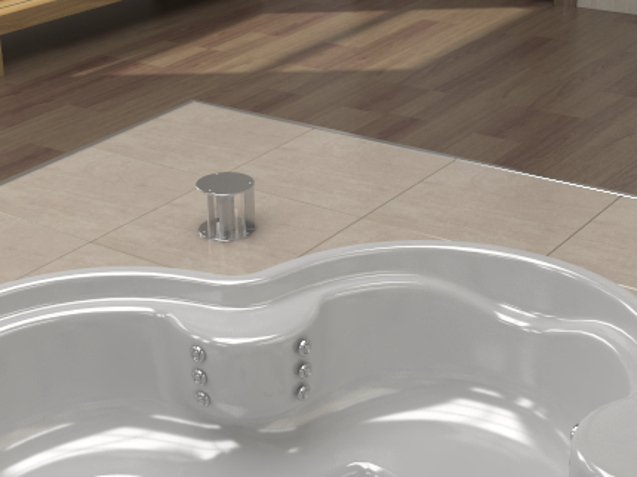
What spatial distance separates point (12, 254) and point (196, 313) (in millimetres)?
543

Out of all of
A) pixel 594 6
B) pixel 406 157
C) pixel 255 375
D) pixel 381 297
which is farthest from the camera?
pixel 594 6

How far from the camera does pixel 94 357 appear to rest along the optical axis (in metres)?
3.16

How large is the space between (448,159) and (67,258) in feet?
3.87

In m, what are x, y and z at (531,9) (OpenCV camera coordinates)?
(0.85, -0.92, 5.28)

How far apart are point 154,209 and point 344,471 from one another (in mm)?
902

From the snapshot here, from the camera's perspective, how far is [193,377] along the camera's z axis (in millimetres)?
3045

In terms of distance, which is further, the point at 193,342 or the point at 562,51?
the point at 562,51

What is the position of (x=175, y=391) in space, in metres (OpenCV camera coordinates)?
(-0.35, 0.37, 3.17)

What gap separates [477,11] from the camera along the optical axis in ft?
17.3

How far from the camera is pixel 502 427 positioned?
10.6 ft

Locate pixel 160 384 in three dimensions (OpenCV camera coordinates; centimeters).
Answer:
(-38, 35, 319)

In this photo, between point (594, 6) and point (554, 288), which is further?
point (594, 6)

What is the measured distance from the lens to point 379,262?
3.25 metres

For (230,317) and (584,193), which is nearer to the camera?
(230,317)

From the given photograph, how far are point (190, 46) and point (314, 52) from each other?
486 mm

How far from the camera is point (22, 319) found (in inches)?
121

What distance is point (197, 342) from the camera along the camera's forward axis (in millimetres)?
3005

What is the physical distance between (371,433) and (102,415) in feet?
2.15

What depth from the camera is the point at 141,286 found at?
3145 mm

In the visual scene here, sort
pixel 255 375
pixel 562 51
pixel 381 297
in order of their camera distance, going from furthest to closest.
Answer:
pixel 562 51
pixel 381 297
pixel 255 375

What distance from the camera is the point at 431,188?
3.62m

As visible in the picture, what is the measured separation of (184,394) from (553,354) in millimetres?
875
